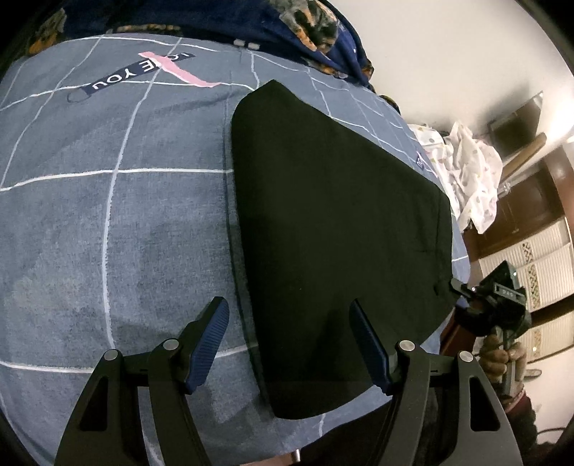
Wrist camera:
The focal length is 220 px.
how far between the surface at 430,116 and the surface at 436,318
[cm] 104.7 centimeters
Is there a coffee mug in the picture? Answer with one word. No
What is the depth value of the point at pixel 470,168, in cm? 73.2 centimeters
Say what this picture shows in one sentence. A dark piece of fabric lies on a blue-grey quilt with white stitched lines, with black gripper fingers in front and another black gripper-like device at the right.
Tell me the distance between the surface at 99,228 and the point at pixel 470,168. [cm] 121.7 centimeters
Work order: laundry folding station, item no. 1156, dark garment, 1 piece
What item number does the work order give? Item no. 1156
Tell me how far into the scene the surface at 426,91 sits, measured from the camera. [cm] 62.1 centimeters
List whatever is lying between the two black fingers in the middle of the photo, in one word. Cloth
